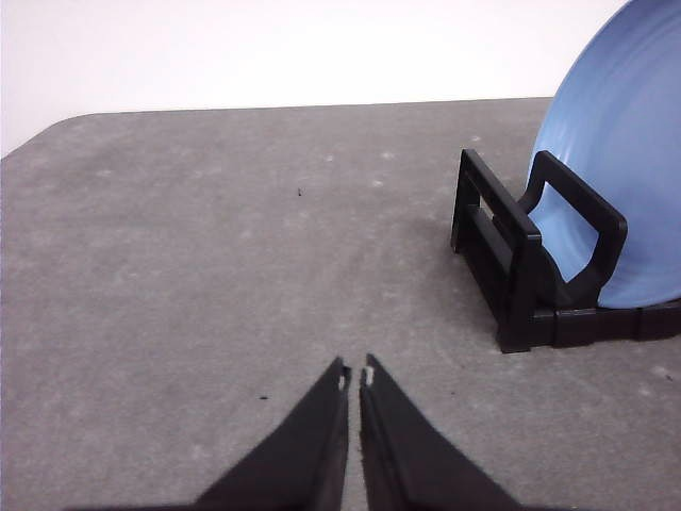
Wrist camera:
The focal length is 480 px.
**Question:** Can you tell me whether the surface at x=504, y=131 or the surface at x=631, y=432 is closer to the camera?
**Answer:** the surface at x=631, y=432

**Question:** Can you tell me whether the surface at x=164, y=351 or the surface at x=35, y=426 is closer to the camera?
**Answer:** the surface at x=35, y=426

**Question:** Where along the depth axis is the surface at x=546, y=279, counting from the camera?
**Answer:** ~11.7 inches

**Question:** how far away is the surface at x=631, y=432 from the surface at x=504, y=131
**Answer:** ~16.7 inches

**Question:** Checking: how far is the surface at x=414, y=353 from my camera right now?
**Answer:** ~11.2 inches

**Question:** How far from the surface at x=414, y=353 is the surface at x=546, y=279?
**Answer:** ~3.7 inches

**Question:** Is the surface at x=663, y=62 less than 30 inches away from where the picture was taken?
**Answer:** yep

